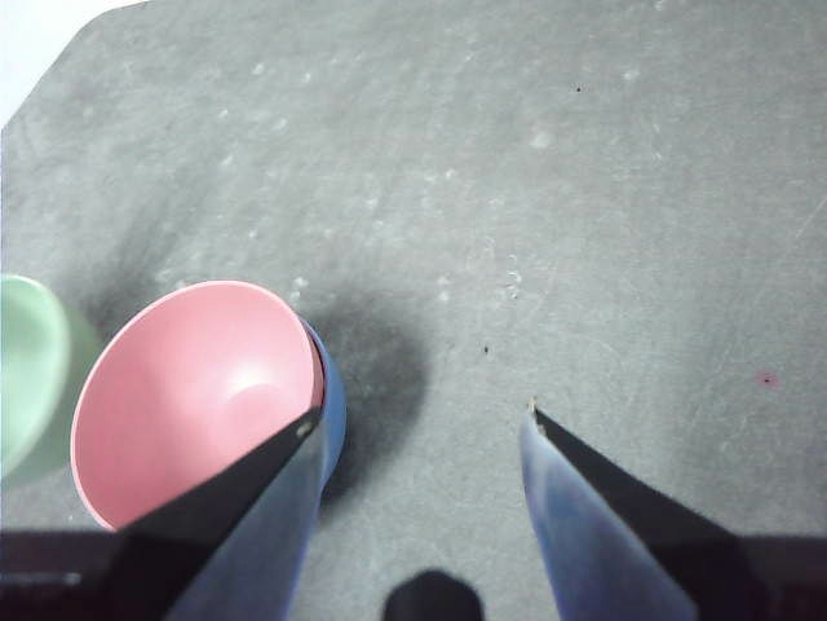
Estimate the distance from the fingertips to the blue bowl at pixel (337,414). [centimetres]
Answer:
22.5 centimetres in a straight line.
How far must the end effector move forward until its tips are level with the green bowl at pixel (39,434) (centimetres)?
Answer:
Approx. 18.2 centimetres.
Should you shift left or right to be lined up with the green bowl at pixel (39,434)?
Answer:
Left for the green bowl at pixel (39,434).
